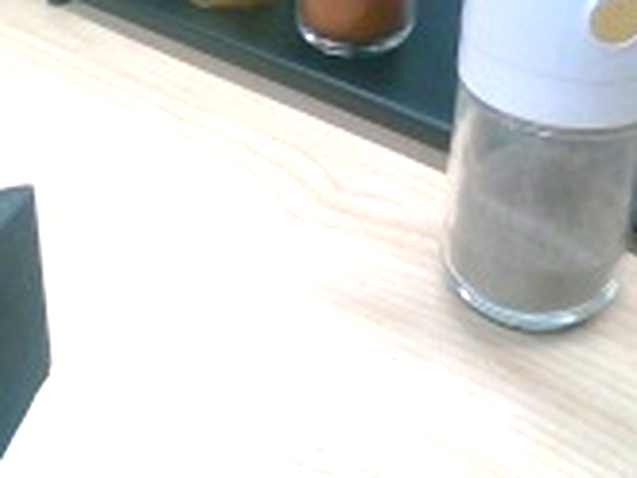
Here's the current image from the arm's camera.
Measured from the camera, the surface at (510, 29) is 8.9 inches away.
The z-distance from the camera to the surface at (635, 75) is 8.9 inches.
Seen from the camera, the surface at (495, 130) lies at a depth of 9.6 inches.
